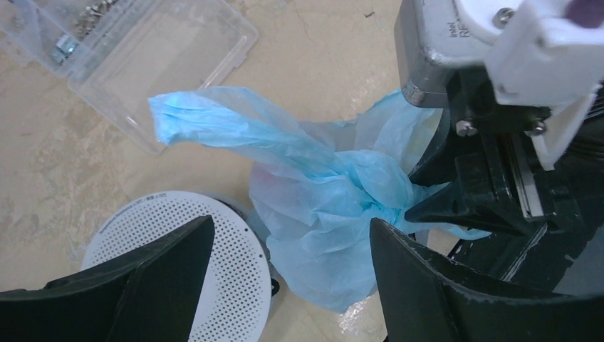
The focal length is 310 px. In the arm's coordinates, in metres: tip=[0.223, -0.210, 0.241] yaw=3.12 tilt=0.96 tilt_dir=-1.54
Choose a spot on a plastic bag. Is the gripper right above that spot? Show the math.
Plastic bag: pixel (330, 182)
Where the gripper would land: (304, 218)
Error right in the image ~ 0.019 m
Error up in the image ~ 0.027 m
Image right, in the arm's axes = (cos(yaw), sin(yaw)) = (cos(3.12), sin(3.12)) = (-1.000, 0.022)
Image up, in the arm's axes = (-sin(yaw), cos(yaw)) = (-0.022, -1.000)
Move = error right * image right + error up * image up = 0.019 * (-1.000, 0.022) + 0.027 * (-0.022, -1.000) = (-0.020, -0.027) m
Goal = tip + move = (0.223, -0.210) + (-0.020, -0.027) = (0.203, -0.237) m
Distance to move = sqrt((-0.020)**2 + (-0.027)**2) = 0.034 m
Lined up (within 0.02 m)? 0.034 >= 0.02, so no
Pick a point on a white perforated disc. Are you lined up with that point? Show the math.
White perforated disc: pixel (231, 315)
Where the gripper would land: (304, 218)
Error right in the image ~ -0.077 m
Error up in the image ~ -0.098 m
Image right, in the arm's axes = (cos(yaw), sin(yaw)) = (cos(3.12), sin(3.12)) = (-1.000, 0.022)
Image up, in the arm's axes = (-sin(yaw), cos(yaw)) = (-0.022, -1.000)
Move = error right * image right + error up * image up = -0.077 * (-1.000, 0.022) + (-0.098) * (-0.022, -1.000) = (0.079, 0.096) m
Goal = tip + move = (0.223, -0.210) + (0.079, 0.096) = (0.302, -0.114) m
Distance to move = sqrt(0.079**2 + 0.096**2) = 0.124 m
Lined up (within 0.02 m)? 0.124 >= 0.02, so no
